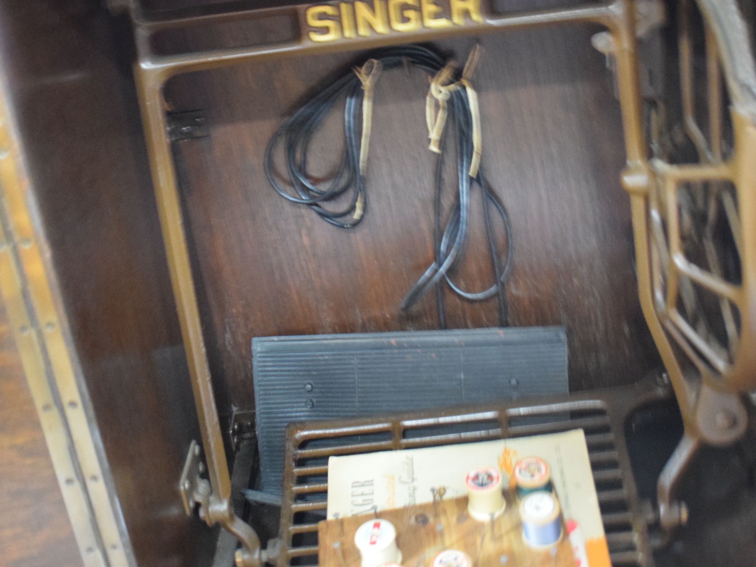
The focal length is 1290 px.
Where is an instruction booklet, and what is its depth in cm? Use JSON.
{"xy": [451, 475], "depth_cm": 112.1}
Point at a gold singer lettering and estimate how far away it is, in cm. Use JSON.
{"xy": [392, 14], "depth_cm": 98.7}
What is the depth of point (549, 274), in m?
1.27
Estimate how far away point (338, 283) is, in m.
1.27
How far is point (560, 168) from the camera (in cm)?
122.5
